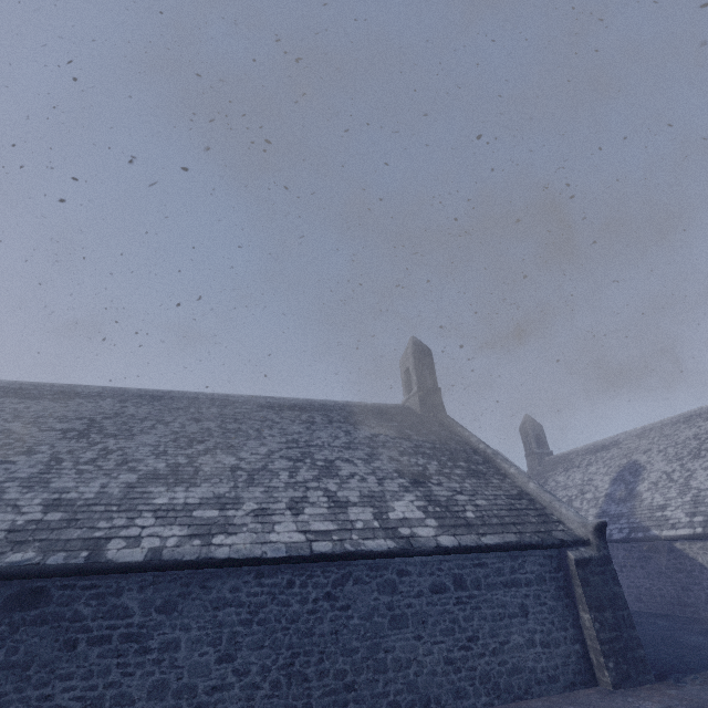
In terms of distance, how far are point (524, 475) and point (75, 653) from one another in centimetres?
1201

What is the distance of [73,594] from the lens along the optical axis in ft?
20.6

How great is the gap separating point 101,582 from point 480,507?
899cm

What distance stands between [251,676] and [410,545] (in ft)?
12.7

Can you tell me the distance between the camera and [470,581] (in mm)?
8242

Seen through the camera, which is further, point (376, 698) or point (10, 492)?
point (10, 492)

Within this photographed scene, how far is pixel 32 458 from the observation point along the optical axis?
9047mm

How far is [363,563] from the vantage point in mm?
7824

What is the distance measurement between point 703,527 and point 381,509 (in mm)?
14477

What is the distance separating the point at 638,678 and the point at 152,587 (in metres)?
10.7

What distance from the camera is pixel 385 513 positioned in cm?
912

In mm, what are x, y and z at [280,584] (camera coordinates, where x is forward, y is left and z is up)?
(7199, 1496, -4691)

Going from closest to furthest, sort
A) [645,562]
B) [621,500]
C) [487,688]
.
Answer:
[487,688] → [645,562] → [621,500]

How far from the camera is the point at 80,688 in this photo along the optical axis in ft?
18.9

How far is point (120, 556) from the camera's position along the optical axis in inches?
261

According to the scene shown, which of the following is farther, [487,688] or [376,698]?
[487,688]

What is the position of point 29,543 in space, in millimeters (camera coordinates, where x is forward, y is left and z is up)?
(6629, 6080, -3553)

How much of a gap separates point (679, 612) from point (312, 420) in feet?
56.1

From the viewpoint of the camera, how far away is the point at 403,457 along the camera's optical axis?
40.1ft

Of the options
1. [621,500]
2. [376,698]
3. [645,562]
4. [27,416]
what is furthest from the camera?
[621,500]

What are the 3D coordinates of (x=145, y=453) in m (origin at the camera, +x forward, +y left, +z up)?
(10.04, 5.91, -2.81)

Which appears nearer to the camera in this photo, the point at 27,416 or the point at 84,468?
the point at 84,468

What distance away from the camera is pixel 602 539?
9.30 meters
